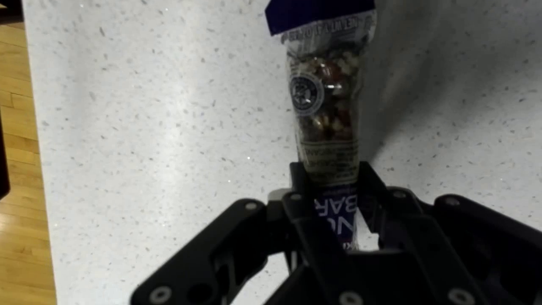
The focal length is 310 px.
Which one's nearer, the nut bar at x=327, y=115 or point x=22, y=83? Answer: nut bar at x=327, y=115
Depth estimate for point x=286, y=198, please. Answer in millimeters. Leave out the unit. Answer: 128
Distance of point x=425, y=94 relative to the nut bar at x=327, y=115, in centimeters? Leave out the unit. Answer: 7.0
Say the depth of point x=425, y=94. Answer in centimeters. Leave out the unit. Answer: 17.3
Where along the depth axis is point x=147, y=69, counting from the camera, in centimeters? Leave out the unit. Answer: 17.2
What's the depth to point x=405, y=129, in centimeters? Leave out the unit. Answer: 18.3
